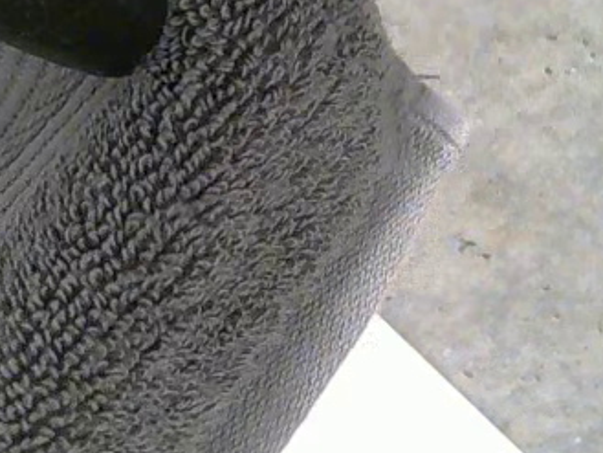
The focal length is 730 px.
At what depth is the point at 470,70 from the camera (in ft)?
2.07

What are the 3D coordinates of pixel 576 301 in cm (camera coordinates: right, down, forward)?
(22.8, 6.1, 65.5)

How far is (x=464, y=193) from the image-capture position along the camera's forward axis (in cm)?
66.0

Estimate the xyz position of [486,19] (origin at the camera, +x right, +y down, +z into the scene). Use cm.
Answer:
(15.5, -17.5, 61.8)

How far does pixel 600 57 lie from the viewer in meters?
0.60

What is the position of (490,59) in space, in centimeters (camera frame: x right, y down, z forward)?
(15.9, -14.2, 62.6)

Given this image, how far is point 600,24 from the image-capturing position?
1.954 feet

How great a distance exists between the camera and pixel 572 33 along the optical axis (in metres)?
0.60

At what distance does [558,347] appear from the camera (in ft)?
2.19

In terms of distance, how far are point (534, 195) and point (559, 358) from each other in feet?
0.47

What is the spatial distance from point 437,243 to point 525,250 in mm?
73

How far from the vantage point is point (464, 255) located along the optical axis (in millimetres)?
673

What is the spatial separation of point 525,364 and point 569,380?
0.04 m

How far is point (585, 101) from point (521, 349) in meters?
0.22

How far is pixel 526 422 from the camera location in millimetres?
693

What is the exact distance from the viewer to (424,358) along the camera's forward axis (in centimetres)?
70.5
